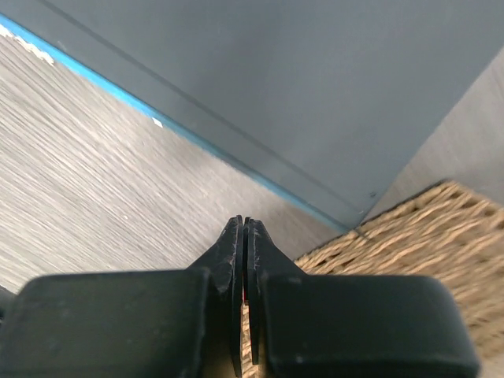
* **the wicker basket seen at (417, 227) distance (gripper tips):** 6 inches
